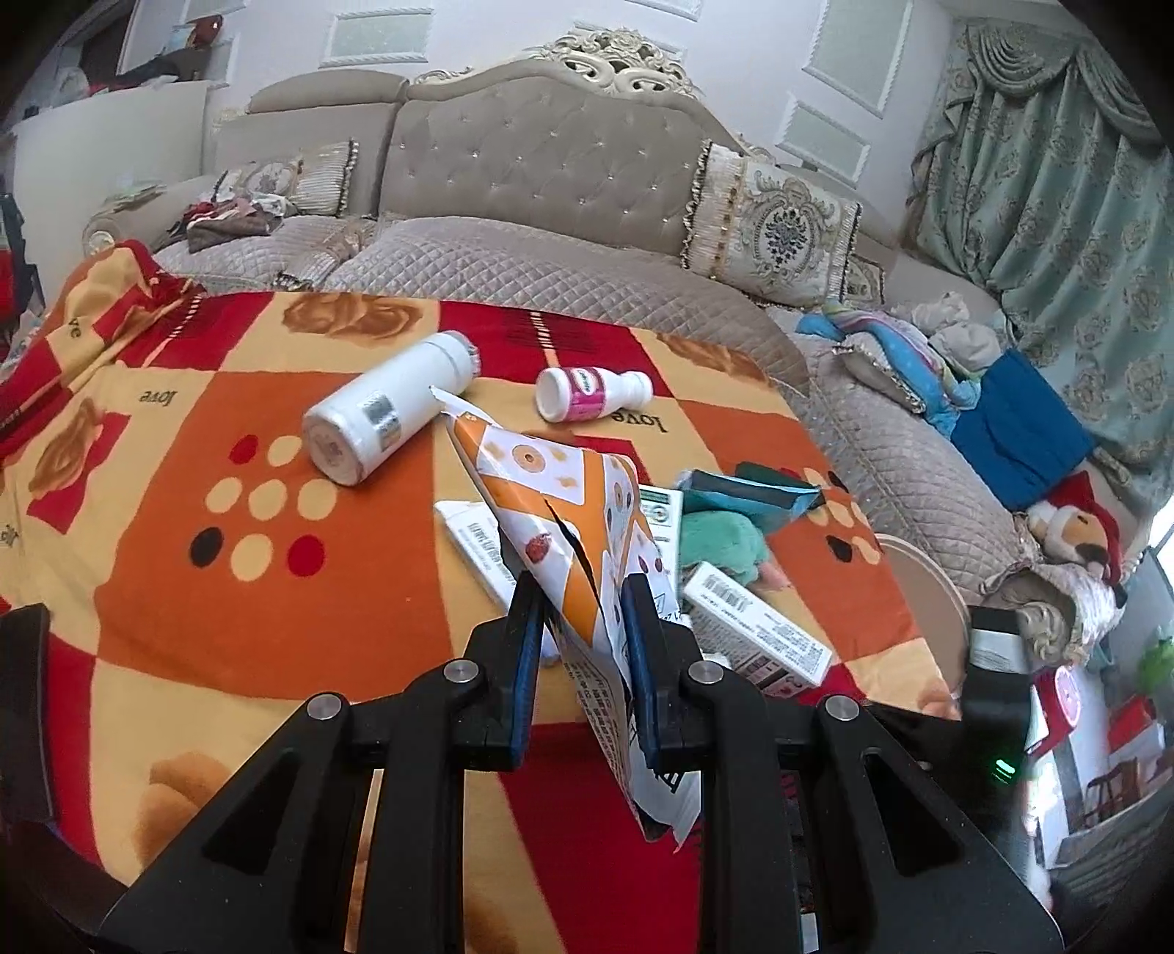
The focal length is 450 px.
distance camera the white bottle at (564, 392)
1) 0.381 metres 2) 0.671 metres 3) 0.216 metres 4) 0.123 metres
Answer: 1)
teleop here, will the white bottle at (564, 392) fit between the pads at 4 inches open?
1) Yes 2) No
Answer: 1)
